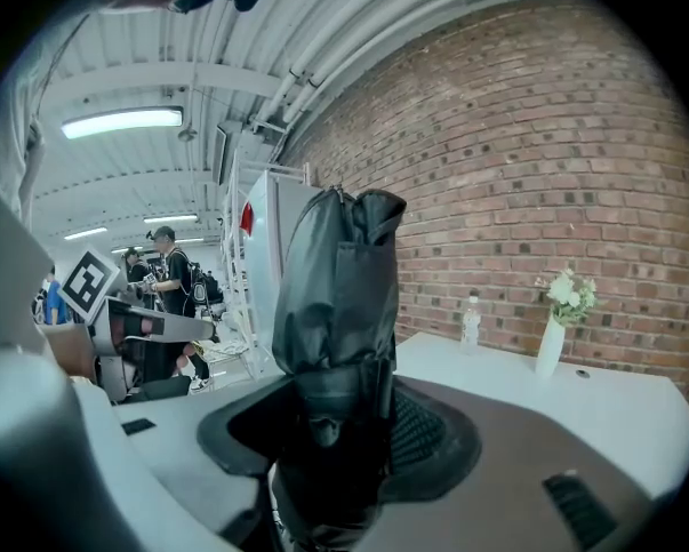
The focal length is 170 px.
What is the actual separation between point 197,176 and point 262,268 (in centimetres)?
298.0

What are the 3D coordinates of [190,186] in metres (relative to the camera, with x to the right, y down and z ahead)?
(-2.978, -1.806, 2.498)

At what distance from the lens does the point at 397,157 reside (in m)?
0.828

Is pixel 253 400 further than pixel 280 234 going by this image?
No

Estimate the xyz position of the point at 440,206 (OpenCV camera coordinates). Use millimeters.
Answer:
(429, -316, 701)

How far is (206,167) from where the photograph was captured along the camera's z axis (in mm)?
2110

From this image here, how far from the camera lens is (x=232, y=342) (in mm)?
1348

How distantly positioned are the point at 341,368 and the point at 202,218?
17.055ft

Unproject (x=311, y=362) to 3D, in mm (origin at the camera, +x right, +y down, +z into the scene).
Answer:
(-17, 46, 83)

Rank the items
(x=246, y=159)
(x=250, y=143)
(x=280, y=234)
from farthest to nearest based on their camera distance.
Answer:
(x=246, y=159) > (x=250, y=143) > (x=280, y=234)

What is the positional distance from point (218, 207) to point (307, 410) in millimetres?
5101

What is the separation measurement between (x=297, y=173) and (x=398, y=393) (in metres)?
1.618

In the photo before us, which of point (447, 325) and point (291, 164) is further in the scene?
point (291, 164)

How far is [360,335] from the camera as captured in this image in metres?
0.084

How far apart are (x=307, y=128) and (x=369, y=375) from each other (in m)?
2.111

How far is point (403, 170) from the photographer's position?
0.811 m

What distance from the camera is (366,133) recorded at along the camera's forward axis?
3.124 feet

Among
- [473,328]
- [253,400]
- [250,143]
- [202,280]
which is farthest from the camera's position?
[250,143]

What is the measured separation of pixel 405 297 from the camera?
2.895 ft

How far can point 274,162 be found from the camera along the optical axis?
1.942 m

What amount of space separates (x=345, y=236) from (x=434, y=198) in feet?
2.712

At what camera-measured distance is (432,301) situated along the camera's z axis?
76.8cm
